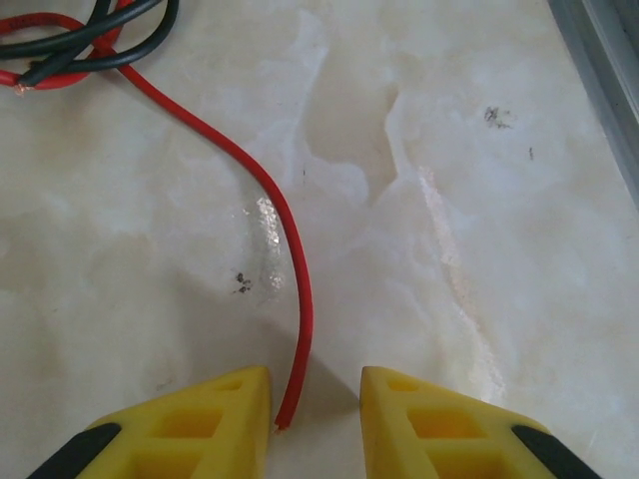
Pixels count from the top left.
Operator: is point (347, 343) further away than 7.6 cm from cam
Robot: yes
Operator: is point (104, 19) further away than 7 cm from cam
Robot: yes
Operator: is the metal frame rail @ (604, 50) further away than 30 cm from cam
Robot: no
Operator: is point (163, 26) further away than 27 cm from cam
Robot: no
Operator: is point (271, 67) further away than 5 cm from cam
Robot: yes
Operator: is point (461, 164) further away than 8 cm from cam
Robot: yes
